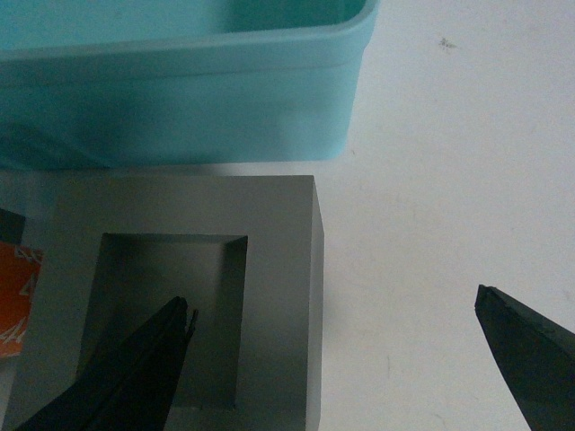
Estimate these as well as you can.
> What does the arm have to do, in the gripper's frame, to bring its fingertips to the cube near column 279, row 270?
Left by 1.0 cm; up by 0.2 cm; forward by 1.1 cm.
